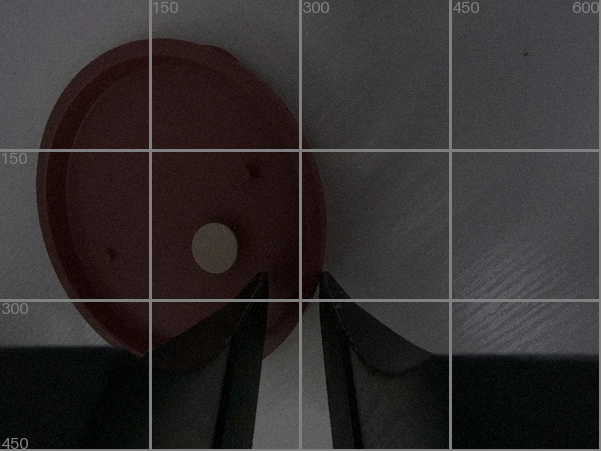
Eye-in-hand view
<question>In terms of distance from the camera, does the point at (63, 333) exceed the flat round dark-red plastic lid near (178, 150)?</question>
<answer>yes</answer>
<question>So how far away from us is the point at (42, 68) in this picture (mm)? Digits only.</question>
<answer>173</answer>
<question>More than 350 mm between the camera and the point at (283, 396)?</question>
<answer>no</answer>
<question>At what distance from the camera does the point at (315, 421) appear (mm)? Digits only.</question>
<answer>169</answer>
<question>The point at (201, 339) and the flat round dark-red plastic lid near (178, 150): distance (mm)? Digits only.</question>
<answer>99</answer>
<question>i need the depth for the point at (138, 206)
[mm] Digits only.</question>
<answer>169</answer>
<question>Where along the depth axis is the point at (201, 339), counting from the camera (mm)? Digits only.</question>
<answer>82</answer>
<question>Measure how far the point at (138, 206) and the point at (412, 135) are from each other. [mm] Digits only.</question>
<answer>123</answer>
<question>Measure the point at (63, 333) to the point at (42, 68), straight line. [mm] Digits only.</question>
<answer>139</answer>
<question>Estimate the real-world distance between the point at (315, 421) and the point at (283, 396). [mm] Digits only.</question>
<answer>18</answer>
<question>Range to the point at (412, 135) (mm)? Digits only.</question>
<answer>133</answer>
